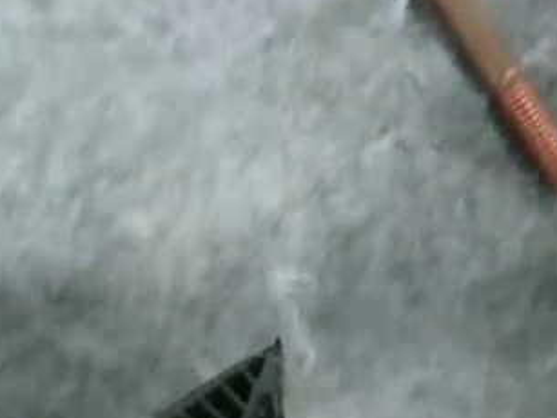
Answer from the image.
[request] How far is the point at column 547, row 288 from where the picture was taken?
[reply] 17.7 cm from the camera.
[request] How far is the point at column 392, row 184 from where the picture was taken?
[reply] 18.1 cm from the camera.
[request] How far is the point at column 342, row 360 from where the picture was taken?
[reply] 16.8 cm from the camera.
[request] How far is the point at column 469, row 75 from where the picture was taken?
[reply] 19.0 cm from the camera.
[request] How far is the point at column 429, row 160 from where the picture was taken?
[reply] 18.3 cm from the camera.
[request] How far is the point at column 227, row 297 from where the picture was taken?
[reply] 17.0 cm from the camera.
